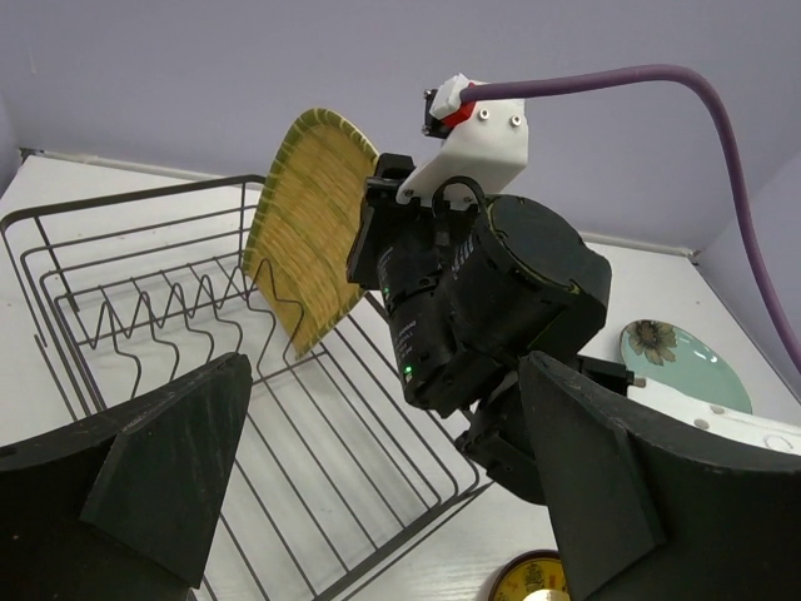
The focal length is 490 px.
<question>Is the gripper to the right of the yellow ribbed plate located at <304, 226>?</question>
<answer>Yes.</answer>
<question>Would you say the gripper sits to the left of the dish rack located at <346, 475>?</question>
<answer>No.</answer>
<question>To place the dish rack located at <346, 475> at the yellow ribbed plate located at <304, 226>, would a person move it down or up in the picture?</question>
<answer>Up.</answer>
